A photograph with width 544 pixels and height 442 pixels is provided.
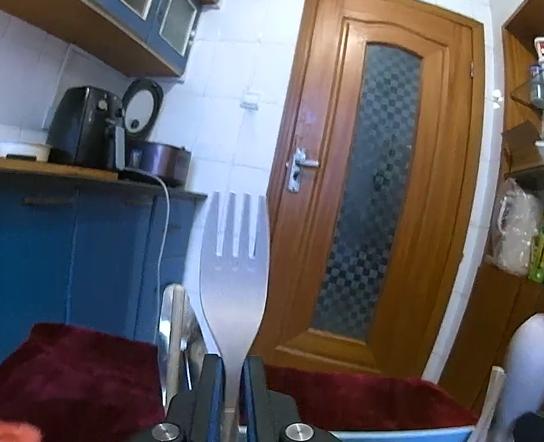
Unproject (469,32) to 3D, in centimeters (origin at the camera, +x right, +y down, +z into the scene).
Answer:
(95.5, -93.8, 127.2)

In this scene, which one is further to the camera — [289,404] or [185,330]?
[185,330]

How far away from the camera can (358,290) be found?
1368mm

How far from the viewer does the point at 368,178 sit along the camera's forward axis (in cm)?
135.5

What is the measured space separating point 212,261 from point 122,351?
291 millimetres

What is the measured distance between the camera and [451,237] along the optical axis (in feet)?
4.288

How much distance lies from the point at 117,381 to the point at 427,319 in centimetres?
133.6

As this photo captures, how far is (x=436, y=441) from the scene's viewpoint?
0.150 metres

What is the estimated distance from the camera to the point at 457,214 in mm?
1303

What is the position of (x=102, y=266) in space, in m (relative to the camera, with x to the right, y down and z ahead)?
(-0.457, 0.113, 0.850)

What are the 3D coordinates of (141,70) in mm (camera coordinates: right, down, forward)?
(-565, -705, 1383)

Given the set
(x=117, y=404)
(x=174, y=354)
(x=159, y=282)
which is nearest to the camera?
(x=174, y=354)

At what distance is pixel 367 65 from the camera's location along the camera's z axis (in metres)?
1.347

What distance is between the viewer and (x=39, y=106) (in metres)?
1.004

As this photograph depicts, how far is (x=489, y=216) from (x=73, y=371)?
1.444m

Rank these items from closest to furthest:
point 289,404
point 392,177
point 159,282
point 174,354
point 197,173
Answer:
point 289,404 < point 174,354 < point 159,282 < point 392,177 < point 197,173

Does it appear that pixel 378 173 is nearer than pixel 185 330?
No

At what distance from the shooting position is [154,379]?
31.5 cm

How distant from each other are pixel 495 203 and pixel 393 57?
2.410ft

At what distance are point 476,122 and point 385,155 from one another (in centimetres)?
47.4

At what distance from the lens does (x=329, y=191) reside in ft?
4.494

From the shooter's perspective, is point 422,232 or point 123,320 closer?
point 123,320

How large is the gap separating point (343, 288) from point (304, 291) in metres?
0.160
